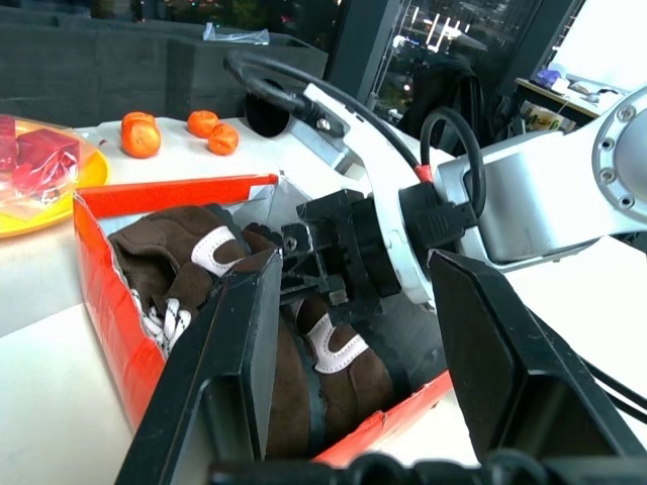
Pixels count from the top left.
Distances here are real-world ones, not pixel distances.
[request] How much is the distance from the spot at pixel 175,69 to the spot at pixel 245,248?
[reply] about 41.7 centimetres
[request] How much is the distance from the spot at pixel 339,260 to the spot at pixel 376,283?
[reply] about 2.0 centimetres
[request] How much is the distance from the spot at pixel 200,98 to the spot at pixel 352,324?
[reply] about 47.4 centimetres
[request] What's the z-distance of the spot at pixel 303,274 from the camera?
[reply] about 18.6 centimetres
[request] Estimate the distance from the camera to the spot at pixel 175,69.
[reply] about 54.8 centimetres
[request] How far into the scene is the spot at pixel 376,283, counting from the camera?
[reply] about 18.4 centimetres
